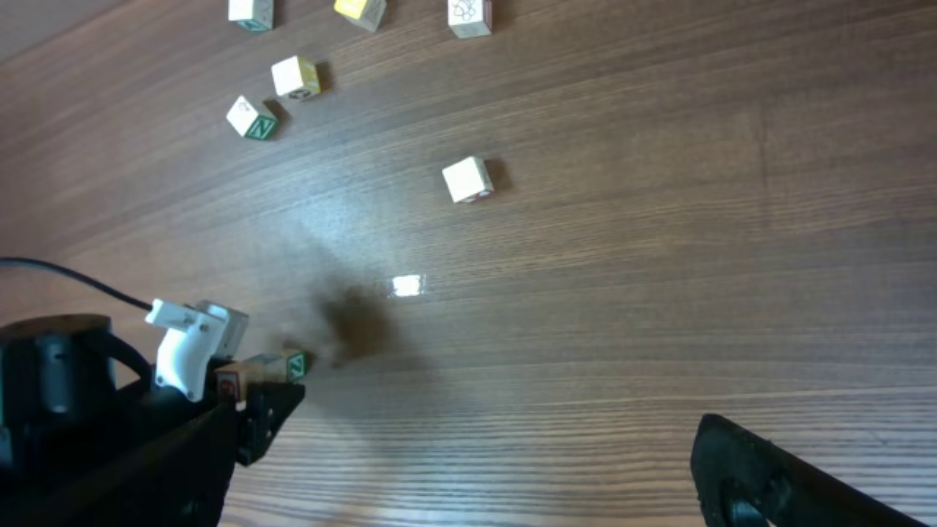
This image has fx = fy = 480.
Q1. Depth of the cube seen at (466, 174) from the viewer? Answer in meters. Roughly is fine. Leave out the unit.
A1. 0.40

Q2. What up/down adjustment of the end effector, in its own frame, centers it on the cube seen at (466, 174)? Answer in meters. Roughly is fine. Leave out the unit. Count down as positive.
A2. 0.03

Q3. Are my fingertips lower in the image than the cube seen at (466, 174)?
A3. yes

